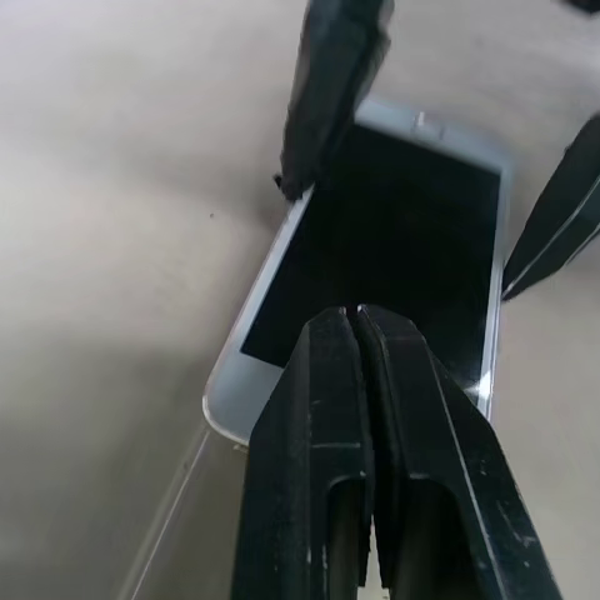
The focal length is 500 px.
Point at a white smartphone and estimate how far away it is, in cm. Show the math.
Position in the image: (398, 231)
Opposite edges: (263, 267), (500, 287)
Apparent size = √((500 − 263)² + (287 − 267)²) = 238 px
Physical size ≈ 6.0 cm
Depth = focal length × physical size ÷ apparent size = 500 × 6.0 ÷ 238 = 12.6 cm
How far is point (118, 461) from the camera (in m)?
0.100
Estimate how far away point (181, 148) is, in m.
0.152
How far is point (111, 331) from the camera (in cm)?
11.6
